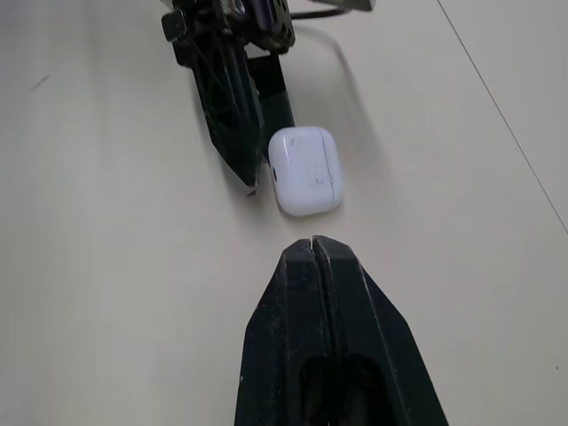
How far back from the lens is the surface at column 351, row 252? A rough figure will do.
Roughly 8cm from the viewpoint.
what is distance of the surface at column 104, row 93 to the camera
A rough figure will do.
It's about 22cm away.
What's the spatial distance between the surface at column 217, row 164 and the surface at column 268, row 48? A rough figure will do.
Roughly 7cm.
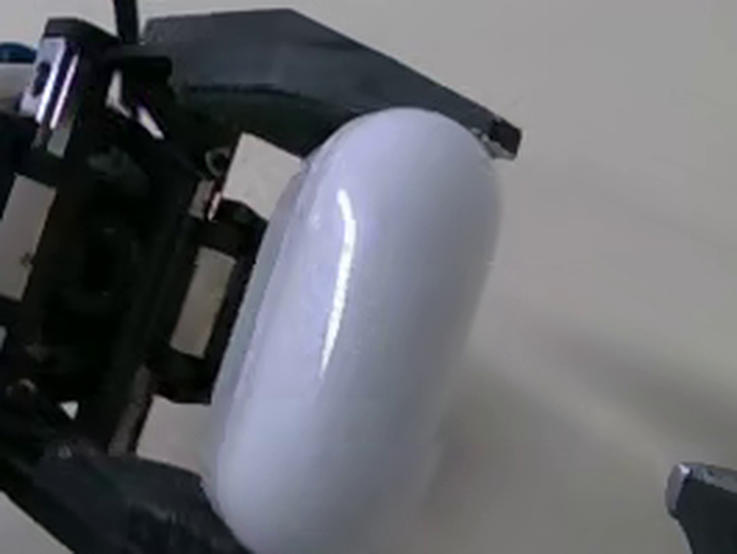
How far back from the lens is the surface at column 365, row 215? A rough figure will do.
Roughly 11cm from the viewpoint.
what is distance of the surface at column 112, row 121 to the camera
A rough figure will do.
It's about 18cm away.
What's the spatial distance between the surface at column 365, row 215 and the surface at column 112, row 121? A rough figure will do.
Roughly 8cm.
